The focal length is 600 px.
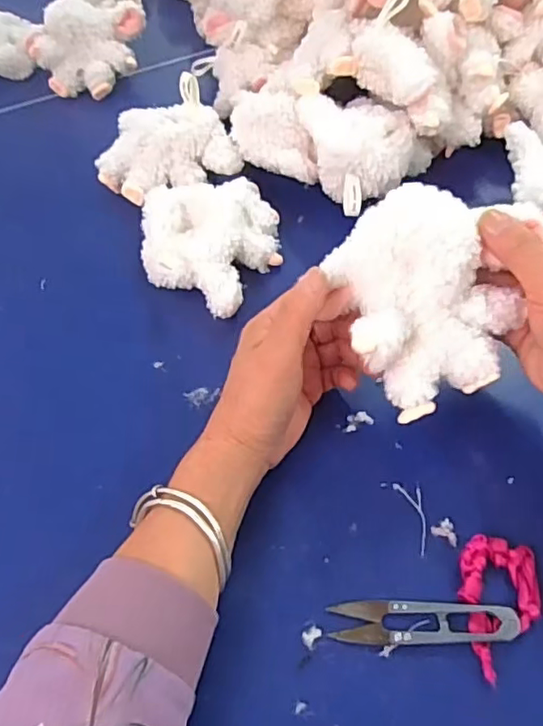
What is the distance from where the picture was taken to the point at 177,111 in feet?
1.831

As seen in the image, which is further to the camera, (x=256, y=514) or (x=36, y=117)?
(x=36, y=117)

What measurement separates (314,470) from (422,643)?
0.121m

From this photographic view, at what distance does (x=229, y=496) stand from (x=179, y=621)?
7.3cm

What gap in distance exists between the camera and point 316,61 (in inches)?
20.17

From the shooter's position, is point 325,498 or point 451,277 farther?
point 325,498

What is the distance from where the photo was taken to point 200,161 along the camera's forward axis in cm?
54.4

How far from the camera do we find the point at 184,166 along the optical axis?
0.542 meters

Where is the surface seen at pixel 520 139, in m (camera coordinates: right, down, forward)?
(0.203, -0.181, 0.480)

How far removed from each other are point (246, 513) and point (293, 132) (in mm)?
327

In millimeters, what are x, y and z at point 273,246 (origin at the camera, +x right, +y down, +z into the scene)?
(2, -95, 487)

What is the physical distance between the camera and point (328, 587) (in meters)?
0.355

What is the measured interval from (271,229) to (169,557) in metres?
0.290

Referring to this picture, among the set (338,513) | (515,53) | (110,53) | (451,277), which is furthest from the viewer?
(110,53)

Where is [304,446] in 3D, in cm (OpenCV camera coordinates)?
(2.3, 5.7, 40.7)

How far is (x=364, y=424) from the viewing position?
0.410m

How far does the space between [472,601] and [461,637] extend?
0.021 meters

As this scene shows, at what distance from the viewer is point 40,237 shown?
0.549m

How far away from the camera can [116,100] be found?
659 mm

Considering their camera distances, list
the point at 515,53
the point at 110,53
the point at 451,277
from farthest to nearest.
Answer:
the point at 110,53, the point at 515,53, the point at 451,277

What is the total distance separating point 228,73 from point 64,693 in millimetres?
556

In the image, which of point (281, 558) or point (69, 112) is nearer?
point (281, 558)

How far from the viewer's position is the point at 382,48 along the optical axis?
0.479 meters
